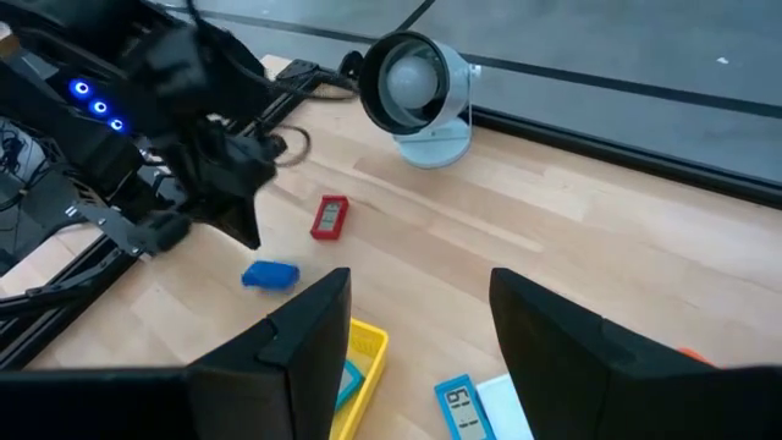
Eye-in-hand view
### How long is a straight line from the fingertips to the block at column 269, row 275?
404 millimeters

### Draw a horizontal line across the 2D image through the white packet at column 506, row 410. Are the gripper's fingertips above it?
yes

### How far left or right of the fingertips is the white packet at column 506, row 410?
right by 92 millimeters

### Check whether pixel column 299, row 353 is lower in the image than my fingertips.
yes

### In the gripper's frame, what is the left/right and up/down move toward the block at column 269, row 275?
left by 157 millimeters, then down by 177 millimeters

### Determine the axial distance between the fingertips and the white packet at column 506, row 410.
171 millimeters

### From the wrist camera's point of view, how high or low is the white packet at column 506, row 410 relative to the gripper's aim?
down by 225 millimeters

